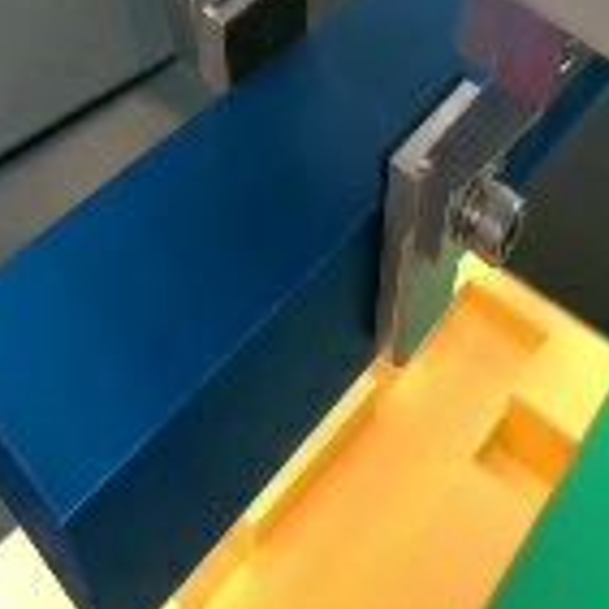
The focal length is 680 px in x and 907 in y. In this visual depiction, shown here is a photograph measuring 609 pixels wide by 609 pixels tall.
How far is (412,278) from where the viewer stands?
11.9 cm

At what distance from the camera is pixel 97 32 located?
1.573 feet

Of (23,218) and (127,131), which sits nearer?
(23,218)

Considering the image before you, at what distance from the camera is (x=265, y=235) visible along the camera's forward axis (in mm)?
109

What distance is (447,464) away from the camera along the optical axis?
253 millimetres

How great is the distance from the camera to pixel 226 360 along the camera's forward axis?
0.10m

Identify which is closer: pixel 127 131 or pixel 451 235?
pixel 451 235

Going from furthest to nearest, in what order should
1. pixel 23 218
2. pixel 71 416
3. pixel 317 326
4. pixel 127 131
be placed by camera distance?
pixel 127 131
pixel 23 218
pixel 317 326
pixel 71 416

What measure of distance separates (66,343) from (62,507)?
0.02m

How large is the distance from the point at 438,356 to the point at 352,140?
0.582 feet

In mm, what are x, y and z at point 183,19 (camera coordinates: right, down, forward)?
(-87, -153, 500)

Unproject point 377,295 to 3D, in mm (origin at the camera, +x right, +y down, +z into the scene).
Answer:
(13, -1, 124)

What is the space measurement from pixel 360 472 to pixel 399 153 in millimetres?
156

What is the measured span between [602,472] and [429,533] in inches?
2.23

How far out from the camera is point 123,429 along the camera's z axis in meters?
0.09

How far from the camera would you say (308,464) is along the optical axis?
24.2 centimetres

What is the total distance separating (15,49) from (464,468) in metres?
0.36

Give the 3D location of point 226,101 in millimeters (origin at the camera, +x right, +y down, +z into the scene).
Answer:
(-14, -28, 127)

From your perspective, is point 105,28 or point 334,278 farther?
point 105,28

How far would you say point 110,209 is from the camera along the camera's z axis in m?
0.11

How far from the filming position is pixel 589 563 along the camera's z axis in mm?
188

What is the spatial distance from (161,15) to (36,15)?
90mm

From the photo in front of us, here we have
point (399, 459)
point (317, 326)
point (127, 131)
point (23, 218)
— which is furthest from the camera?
point (127, 131)
